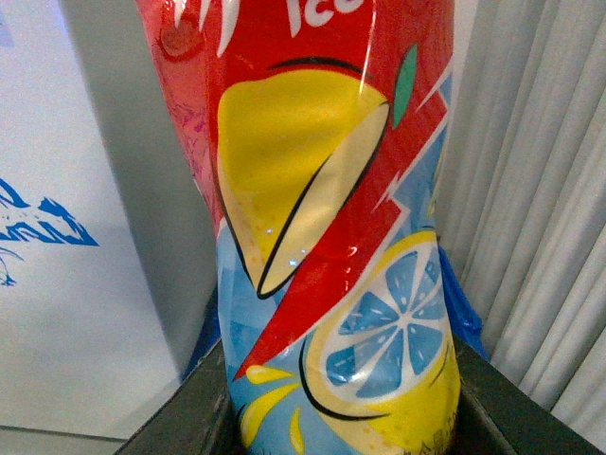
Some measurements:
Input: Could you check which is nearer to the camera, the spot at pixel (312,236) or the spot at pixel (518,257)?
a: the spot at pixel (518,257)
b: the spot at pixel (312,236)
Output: b
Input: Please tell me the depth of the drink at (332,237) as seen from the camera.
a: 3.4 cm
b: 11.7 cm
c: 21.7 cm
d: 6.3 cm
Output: d
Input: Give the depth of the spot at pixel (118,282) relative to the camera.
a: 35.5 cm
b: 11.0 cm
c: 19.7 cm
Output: a
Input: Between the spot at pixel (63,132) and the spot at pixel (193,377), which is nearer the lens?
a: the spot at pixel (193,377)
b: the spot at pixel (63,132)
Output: a
